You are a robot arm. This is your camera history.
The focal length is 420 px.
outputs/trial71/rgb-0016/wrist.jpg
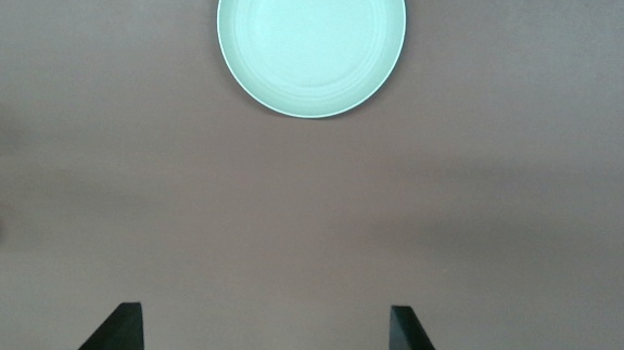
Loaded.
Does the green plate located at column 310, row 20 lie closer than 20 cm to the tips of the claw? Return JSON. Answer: {"answer": false}
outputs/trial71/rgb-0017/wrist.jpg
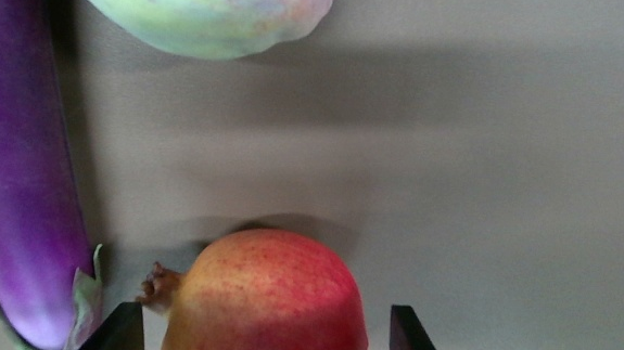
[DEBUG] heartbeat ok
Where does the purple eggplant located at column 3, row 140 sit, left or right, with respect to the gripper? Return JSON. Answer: {"answer": "left"}
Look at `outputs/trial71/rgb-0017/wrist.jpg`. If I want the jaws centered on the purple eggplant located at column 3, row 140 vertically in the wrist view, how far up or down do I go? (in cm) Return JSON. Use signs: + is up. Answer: {"up_cm": 7.0}
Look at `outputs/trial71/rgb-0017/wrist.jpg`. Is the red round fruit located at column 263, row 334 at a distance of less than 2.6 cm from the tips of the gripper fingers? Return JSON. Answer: {"answer": false}
